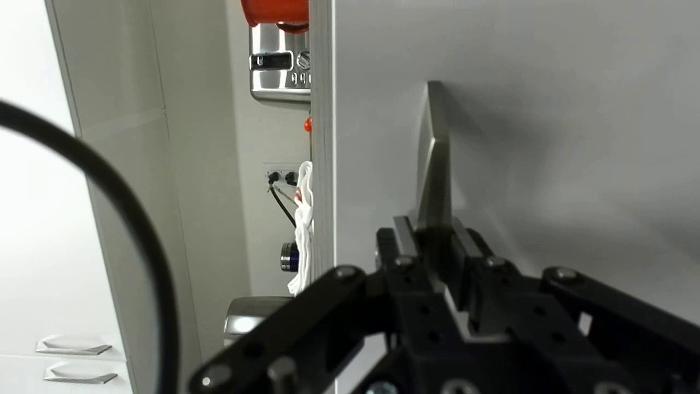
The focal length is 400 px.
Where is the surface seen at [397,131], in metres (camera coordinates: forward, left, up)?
(0.164, -0.019, 0.027)

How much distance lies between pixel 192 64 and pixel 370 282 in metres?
1.000

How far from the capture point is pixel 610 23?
5.75 inches

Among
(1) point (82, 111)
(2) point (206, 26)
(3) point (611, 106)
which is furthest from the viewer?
(2) point (206, 26)

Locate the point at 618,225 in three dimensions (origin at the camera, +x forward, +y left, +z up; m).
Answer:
(0.169, -0.113, -0.011)

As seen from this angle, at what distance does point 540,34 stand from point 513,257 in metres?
0.091

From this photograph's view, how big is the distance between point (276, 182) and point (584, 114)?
94.6cm

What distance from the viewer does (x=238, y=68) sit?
973 millimetres

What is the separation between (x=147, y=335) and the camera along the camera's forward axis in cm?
98.6

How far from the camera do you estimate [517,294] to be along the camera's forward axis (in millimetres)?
105

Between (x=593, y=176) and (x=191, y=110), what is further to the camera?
(x=191, y=110)

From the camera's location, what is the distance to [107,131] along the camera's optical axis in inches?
32.23

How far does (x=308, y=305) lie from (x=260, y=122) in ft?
3.166

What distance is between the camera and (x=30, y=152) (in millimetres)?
747

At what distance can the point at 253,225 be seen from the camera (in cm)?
112.2

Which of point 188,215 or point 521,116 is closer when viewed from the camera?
point 521,116

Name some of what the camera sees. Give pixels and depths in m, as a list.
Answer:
- silver handle [433,174]: 0.143 m

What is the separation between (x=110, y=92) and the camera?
32.20 inches
